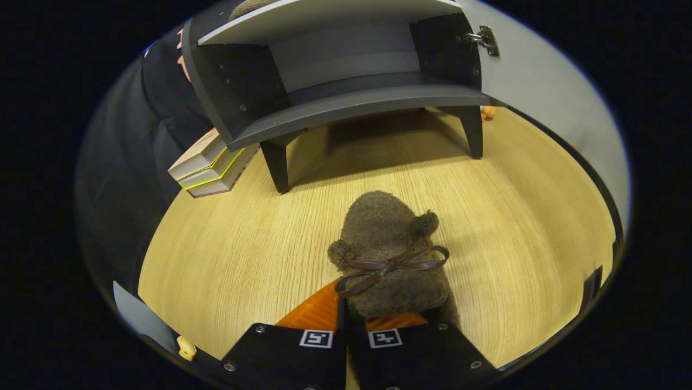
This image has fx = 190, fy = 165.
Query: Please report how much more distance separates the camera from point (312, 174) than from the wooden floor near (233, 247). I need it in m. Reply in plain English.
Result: Around 0.069 m, I think.
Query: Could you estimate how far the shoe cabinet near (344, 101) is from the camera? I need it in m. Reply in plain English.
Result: Depth: 0.187 m.
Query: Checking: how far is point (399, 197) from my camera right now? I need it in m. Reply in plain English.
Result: The depth is 0.208 m.
